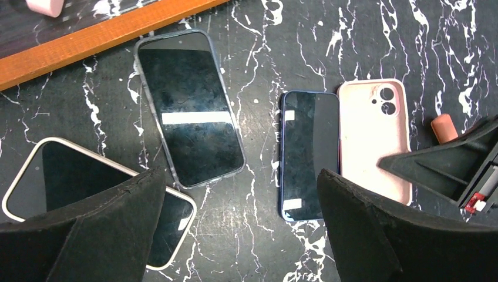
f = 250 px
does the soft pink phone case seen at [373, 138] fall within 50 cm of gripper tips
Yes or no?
yes

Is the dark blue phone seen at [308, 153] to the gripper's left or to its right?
right

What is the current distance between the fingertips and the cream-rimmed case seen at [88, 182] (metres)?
0.155 m

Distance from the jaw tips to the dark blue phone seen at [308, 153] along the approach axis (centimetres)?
9.6 cm

